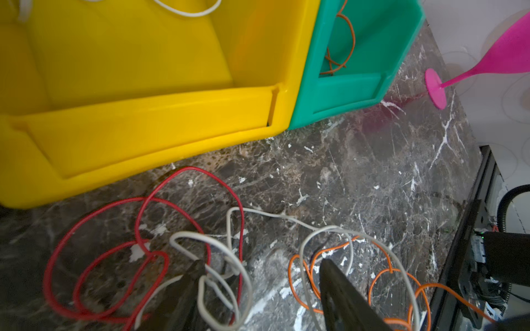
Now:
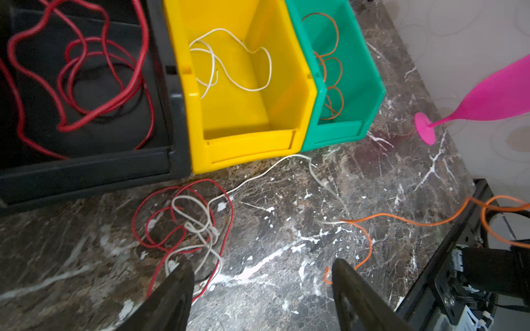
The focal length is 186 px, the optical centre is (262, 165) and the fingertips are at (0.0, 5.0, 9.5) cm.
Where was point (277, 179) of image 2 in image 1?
[252, 179]
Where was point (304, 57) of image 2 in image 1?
out of view
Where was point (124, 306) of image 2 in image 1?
out of view
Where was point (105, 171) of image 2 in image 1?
out of view
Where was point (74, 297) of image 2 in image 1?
out of view
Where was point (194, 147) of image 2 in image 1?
out of view
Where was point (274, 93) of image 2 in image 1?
[236, 18]
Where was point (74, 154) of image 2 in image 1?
out of view
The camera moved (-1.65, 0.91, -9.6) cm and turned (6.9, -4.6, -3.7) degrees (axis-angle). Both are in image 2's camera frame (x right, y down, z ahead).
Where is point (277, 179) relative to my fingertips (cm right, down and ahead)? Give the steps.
Match in image 1: (252, 179)
Lens distortion: small
Without the rotation = (252, 179) rotated by (-6.9, 4.6, 3.7) degrees = (265, 202)
Parallax in y = 202 − 179 = 23 px
Pixels from centre = 202 − 165 = 37 px
Depth = (focal length × move down − pixels from centre × move ahead) / parallax = (186 × 0.91 − 37 × (-9.6)) / 23 = (169.26 − (-355.2)) / 23 = 524.46 / 23 = 22.8 cm
Right of the camera = (x − centre x) × depth / focal length = (277 − 262) × 22.8 / 186 = 1.8 cm
Down from the camera = (y − centre y) × depth / focal length = (179 − 165) × 22.8 / 186 = 1.7 cm
From the fingertips = (right, down, depth) − fingertips = (1.8, 1.7, 22.8) − (0.0, 5.0, 9.5) = (1.8, -3.3, 13.3) cm
Would the fingertips close on that exact spot? no
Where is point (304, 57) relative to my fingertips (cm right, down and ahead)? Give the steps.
Match in image 1: out of view, so can't triangulate
Depth ≈ 18.5 cm
Right of the camera ≈ 4.2 cm
Down from the camera ≈ -10.0 cm
From the fingertips = (right, down, depth) − fingertips = (4.2, -10.0, 18.5) − (0.0, 5.0, 9.5) = (4.2, -15.0, 9.0) cm
Would the fingertips close on that exact spot? no
